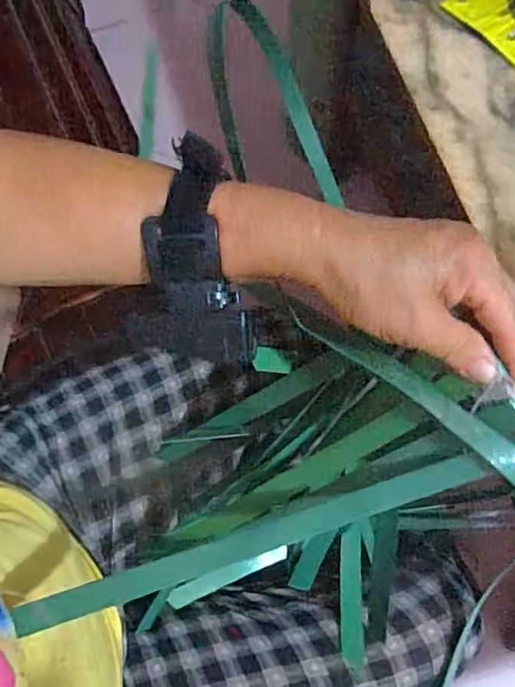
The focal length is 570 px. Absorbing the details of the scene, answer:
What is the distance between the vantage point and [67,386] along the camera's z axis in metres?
0.491

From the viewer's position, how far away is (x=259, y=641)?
399 mm

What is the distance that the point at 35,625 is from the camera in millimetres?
291

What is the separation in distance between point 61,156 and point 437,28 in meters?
0.499

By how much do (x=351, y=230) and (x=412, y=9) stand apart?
479 millimetres

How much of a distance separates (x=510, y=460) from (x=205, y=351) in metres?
0.277

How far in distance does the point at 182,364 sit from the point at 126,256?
0.681 ft

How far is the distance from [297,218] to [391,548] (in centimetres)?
28.2

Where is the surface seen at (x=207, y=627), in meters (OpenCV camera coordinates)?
(-0.037, 0.219, 0.417)

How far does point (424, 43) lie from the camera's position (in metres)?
0.622

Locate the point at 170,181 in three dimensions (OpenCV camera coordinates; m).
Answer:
(-0.040, -0.074, 0.288)

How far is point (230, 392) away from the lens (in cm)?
48.4

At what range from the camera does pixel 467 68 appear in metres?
0.601

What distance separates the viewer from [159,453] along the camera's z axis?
1.535ft

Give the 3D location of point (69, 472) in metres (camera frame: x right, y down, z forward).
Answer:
(-0.145, 0.105, 0.449)

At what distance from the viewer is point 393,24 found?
62.8cm

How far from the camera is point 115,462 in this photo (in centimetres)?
45.8
